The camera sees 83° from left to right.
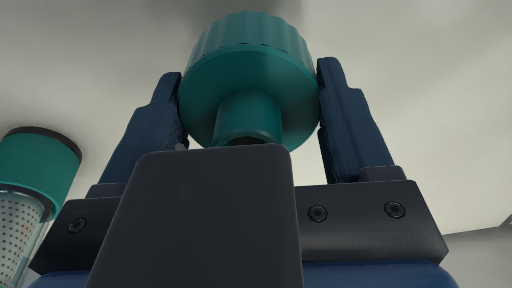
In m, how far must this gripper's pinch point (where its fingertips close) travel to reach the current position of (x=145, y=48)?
0.14

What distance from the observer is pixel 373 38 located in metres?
0.27

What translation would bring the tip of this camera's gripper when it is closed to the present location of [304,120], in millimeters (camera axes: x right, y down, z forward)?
(26, 19, -16)

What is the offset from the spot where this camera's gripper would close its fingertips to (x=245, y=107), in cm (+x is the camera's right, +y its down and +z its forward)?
(-0.1, 1.5, -3.8)

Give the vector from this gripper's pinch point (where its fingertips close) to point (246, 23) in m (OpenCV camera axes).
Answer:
(-0.001, -0.024, -0.025)

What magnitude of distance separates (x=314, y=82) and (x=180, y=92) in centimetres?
5.9

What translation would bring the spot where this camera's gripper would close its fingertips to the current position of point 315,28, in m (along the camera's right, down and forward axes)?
(0.055, -0.071, 0.098)

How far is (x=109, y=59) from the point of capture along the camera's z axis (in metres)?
0.26

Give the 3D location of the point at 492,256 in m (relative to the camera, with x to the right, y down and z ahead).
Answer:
(0.480, 0.228, 0.585)

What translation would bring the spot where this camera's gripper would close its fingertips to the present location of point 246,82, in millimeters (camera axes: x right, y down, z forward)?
(-1, 4, -31)

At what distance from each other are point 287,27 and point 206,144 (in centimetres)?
7.1

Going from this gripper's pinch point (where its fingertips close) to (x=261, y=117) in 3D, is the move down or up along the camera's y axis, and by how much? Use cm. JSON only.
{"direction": "down", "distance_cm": 2.0}

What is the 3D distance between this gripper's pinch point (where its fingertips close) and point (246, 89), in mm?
29

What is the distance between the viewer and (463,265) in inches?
22.91

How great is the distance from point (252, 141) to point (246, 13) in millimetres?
61

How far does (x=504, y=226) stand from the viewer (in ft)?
2.04

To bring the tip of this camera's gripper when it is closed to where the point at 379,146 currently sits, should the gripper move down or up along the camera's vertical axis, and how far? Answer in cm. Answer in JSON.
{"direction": "down", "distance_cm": 3.1}

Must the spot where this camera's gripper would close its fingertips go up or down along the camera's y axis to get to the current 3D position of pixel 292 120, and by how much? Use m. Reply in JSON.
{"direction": "down", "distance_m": 0.019}

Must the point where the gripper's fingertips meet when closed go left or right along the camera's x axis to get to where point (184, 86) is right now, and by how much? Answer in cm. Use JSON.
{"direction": "left", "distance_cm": 2.9}

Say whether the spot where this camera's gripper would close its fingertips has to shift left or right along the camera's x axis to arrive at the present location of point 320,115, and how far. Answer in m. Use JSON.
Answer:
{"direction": "right", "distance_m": 0.034}
